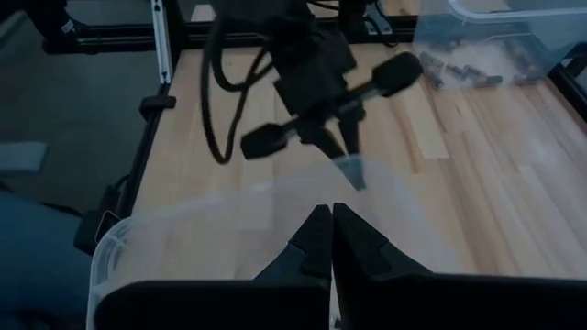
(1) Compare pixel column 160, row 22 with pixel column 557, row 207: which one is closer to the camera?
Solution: pixel column 557, row 207
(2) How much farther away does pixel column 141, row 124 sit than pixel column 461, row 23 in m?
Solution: 0.103 m
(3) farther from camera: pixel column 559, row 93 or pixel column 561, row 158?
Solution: pixel column 559, row 93
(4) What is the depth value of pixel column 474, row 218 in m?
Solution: 0.400 m
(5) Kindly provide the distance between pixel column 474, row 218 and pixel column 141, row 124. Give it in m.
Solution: 0.555 m
